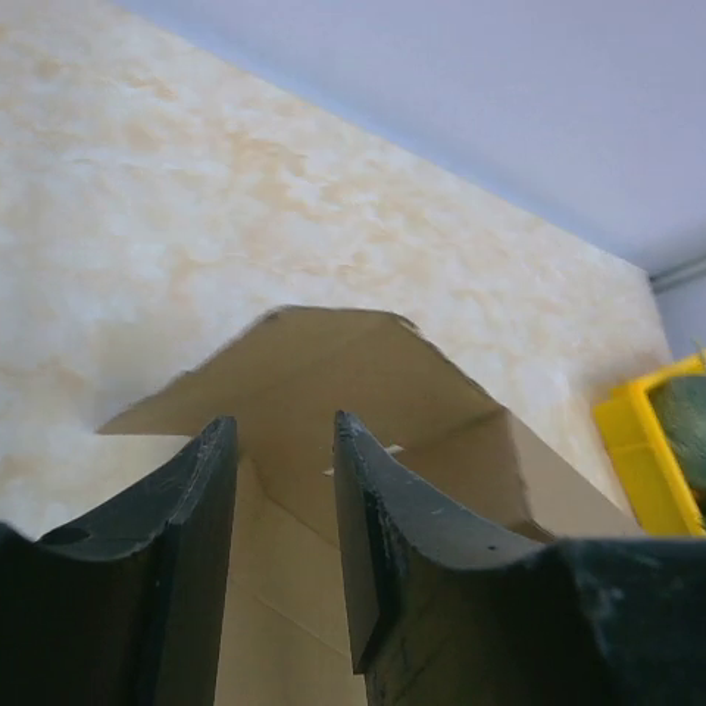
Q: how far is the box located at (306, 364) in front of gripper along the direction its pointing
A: 7.6 centimetres
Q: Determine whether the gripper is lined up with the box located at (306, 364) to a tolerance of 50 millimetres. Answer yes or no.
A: no
